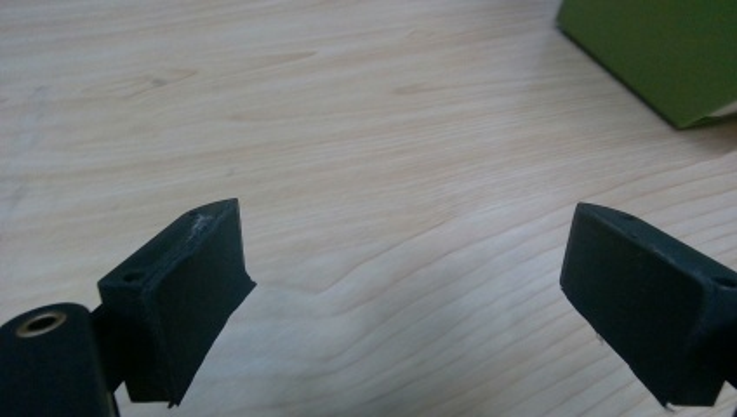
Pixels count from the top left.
Operator: Which of the green box at [668, 52] and the spot at [557, 223] is at the greater distance from the camera?
Robot: the green box at [668, 52]
Operator: At what distance from the camera does the spot at [452, 216] appear?
Robot: about 16.0 cm
Operator: At what distance from the camera does the spot at [164, 211] appear?
Robot: about 15.9 cm
Operator: how far past the spot at [477, 377] is the spot at [261, 204], depth-wise
Robot: about 4.1 cm
Operator: Which lies at a shorter distance from the camera: the spot at [73, 284] or the spot at [402, 75]?
Robot: the spot at [73, 284]
